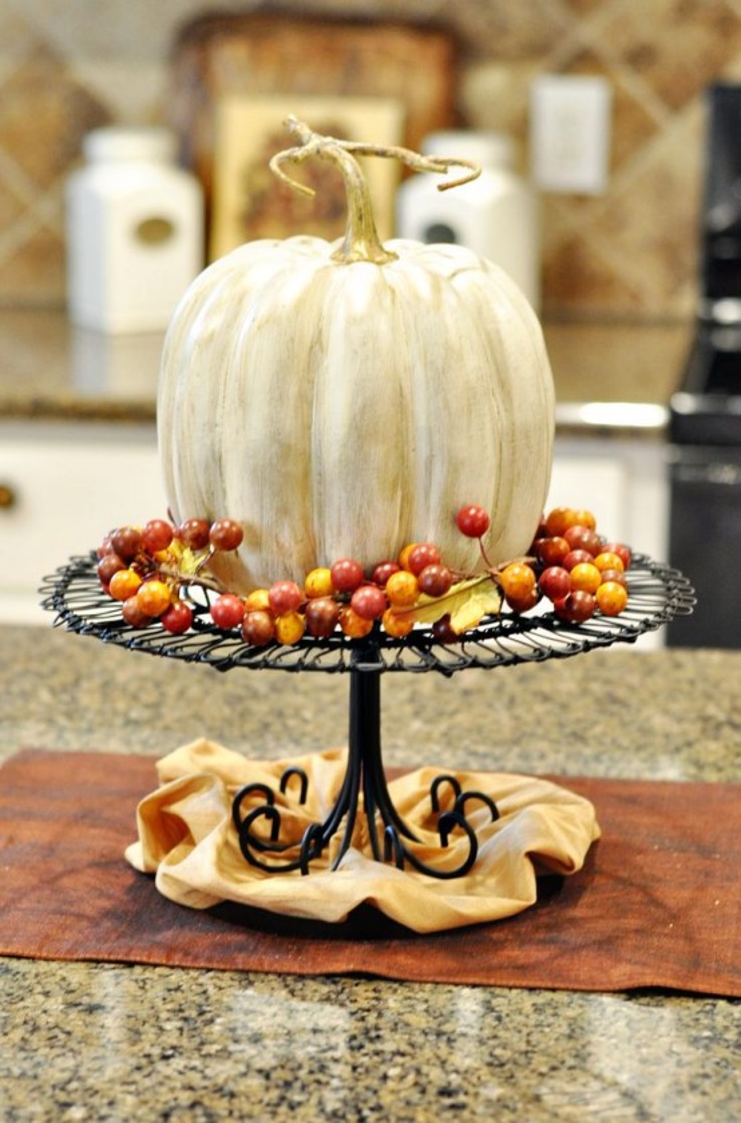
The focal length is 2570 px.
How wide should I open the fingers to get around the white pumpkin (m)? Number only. 0.19
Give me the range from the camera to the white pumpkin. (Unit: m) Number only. 1.22
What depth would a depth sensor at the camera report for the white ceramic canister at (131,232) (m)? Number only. 2.85
